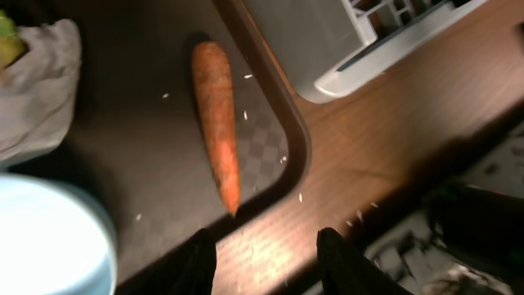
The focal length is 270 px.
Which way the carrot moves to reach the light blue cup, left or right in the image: left.
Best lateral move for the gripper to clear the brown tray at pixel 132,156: right.
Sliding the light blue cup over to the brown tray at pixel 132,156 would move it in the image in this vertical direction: up.
